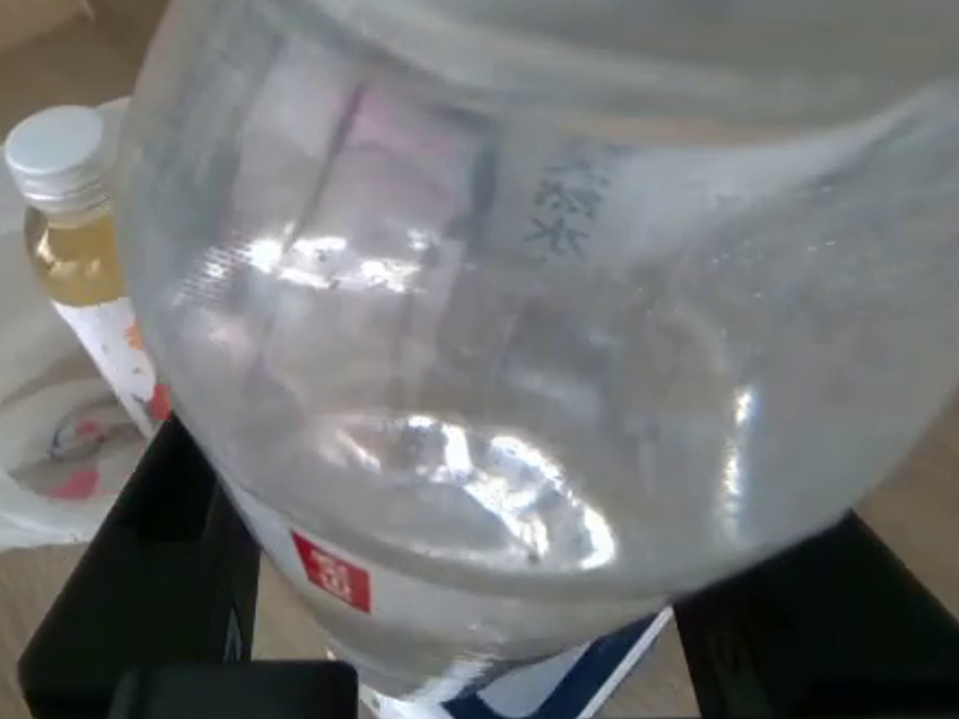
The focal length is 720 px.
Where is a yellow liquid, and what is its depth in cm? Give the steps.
Location: (70, 248)
Edge pixels: (67, 217), (83, 305)
Size in the image = sqrt((83 - 67)^2 + (305 - 217)^2) = 89 px
Actual size: about 3.5 cm
Depth = focal length * actual size / size in the image = 720 * 3.5 / 89 = 28.3 cm
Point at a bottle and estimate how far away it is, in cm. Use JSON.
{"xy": [57, 140], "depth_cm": 24.6}
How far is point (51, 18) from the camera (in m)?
0.64
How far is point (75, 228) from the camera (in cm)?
26.3
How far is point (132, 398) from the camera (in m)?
0.34
